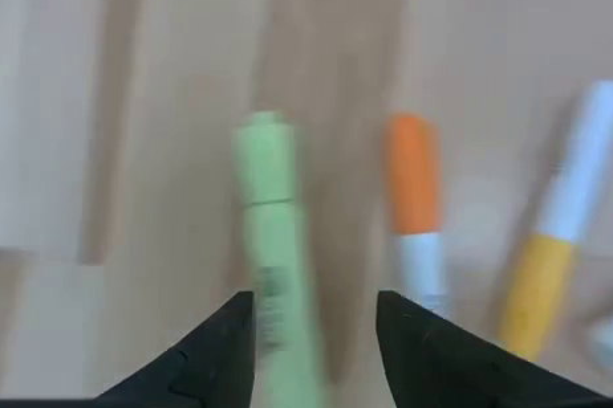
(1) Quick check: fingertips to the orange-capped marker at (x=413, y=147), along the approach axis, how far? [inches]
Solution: 1.6 in
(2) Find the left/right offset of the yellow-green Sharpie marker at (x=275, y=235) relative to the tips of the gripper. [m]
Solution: 0.010 m to the left
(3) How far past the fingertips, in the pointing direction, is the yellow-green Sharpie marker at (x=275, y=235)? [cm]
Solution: 2.7 cm
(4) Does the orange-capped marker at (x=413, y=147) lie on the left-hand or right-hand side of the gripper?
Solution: Right
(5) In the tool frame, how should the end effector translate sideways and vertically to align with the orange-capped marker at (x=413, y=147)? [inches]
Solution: 1.3 in to the right; 1.3 in up
